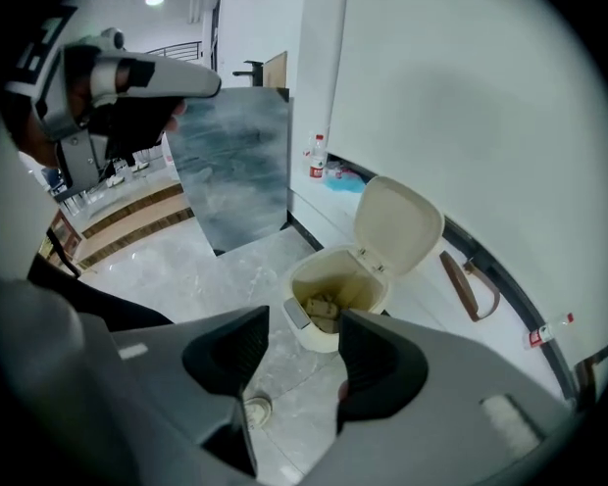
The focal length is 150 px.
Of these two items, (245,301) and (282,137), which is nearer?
(282,137)

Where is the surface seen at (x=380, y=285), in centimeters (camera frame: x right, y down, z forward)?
(20.7, 11.6, 36.8)

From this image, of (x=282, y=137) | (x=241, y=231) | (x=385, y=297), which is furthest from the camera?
(x=241, y=231)

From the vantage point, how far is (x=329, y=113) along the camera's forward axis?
604mm

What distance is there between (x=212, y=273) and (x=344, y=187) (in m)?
0.86

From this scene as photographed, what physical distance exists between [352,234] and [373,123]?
481 millimetres

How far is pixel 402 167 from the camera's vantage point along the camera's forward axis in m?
0.48

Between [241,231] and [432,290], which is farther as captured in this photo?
[241,231]

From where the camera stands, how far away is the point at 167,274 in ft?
2.35

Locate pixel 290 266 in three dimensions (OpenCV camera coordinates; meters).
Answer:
(-0.076, 0.133, 0.846)

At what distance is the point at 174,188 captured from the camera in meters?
1.07

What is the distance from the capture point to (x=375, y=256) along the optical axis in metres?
0.39

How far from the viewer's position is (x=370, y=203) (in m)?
0.33

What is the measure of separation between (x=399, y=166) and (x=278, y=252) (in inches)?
30.32

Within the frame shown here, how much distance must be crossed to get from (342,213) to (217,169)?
557 millimetres

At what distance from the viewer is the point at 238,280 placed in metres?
0.76

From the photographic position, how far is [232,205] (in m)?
0.69

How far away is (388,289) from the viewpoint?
0.34 meters

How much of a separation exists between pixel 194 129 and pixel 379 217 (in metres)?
0.66

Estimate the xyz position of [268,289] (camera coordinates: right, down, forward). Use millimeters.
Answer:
(-185, 242, 741)

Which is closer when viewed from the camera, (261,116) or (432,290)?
(432,290)

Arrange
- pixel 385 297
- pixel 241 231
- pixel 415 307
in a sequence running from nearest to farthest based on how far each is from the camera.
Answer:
pixel 385 297
pixel 415 307
pixel 241 231

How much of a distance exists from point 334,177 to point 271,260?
1.911ft
